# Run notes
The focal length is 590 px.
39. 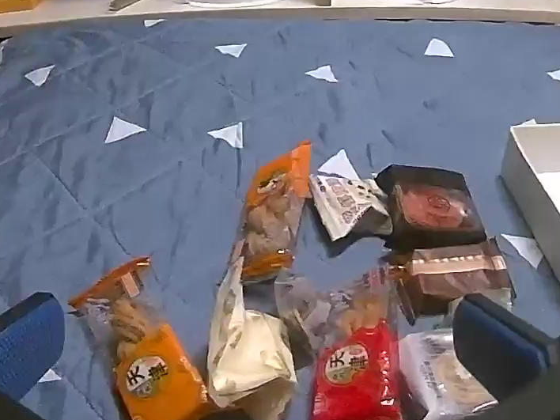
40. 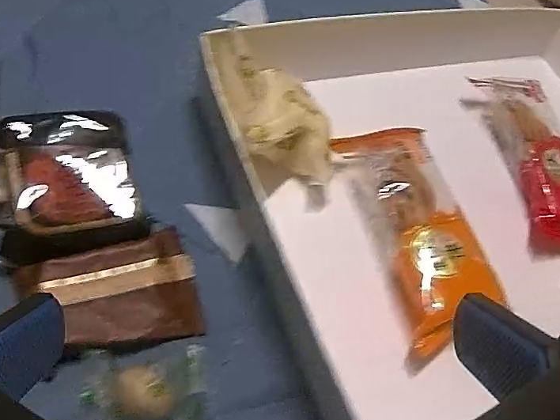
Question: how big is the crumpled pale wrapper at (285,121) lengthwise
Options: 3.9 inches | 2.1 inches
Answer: 3.9 inches

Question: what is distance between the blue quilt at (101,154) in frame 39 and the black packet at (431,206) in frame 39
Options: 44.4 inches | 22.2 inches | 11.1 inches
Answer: 11.1 inches

